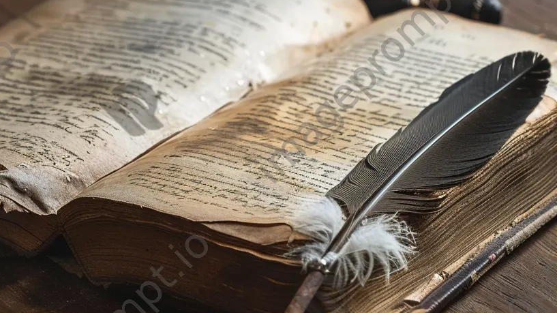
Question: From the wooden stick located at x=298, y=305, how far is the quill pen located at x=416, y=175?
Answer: About 10.6 centimetres

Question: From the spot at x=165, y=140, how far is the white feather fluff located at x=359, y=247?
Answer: About 16.1 centimetres

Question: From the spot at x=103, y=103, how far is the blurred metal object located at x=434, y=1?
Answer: About 25.6 centimetres

